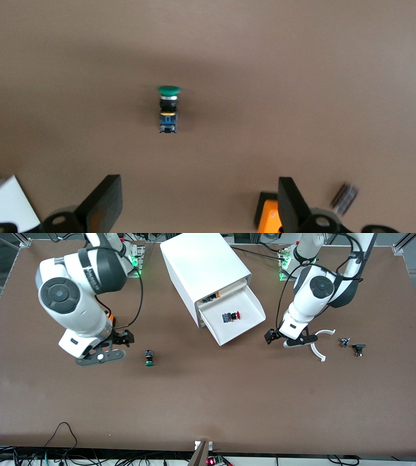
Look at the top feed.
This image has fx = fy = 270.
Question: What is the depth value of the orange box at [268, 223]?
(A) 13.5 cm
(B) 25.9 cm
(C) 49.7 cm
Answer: C

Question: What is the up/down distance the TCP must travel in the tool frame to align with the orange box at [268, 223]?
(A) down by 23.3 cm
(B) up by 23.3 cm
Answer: A

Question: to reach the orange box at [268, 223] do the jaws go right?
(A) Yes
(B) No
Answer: A

